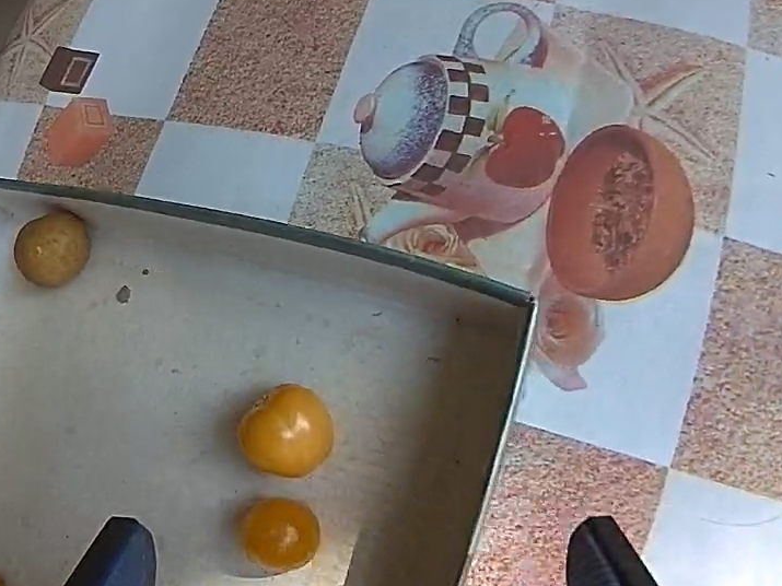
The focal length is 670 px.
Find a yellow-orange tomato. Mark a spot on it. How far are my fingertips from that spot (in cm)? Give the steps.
Where the fingertips would meet: pixel (363, 539), depth ≈ 12.9 cm
Yellow-orange tomato: pixel (287, 429), depth ≈ 16.9 cm
Forward = object depth − fingertip depth = 16.9 − 12.9 = 4.0 cm
Right of the fingertips ≈ -1.9 cm
Down from the fingertips ≈ -1.8 cm
Distance = √(forward² + right² + down²) = √(4.0² + (-1.9)² + (-1.8)²) = 4.8 cm
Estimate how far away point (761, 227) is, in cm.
16.2
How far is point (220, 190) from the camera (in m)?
0.215
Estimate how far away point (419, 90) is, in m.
0.200
